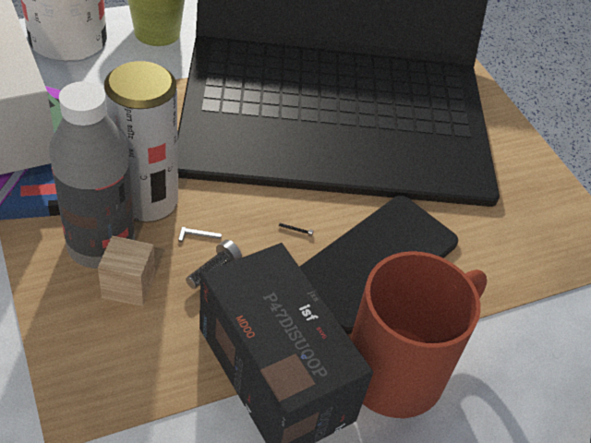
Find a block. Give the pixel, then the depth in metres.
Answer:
(126, 270), 0.583 metres

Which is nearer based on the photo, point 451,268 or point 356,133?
point 451,268

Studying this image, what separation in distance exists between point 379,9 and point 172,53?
22.2 centimetres

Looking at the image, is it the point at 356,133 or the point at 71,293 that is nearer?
the point at 71,293

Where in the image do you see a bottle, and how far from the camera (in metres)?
(90, 174), 0.551 metres

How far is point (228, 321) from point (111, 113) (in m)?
0.182

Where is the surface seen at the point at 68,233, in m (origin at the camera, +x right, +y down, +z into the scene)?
(-0.175, 0.009, 0.608)

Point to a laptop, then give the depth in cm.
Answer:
(339, 98), 78.3 cm

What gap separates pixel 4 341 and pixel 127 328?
8.9cm

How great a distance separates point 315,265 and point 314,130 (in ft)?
0.526

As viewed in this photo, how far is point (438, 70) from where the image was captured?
829mm

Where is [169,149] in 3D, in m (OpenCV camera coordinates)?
(-0.098, -0.057, 0.614)

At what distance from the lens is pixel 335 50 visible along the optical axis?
0.834 meters

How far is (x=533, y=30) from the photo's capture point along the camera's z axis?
213.0 centimetres

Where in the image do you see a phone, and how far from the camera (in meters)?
(369,246), 0.664 meters

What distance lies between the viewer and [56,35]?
766 mm

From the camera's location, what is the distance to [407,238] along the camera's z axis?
26.57 inches

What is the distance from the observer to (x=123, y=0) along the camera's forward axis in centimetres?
201.5

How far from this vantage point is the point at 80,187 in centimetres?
56.0

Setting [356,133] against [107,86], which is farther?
[356,133]

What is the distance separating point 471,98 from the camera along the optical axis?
0.806 metres
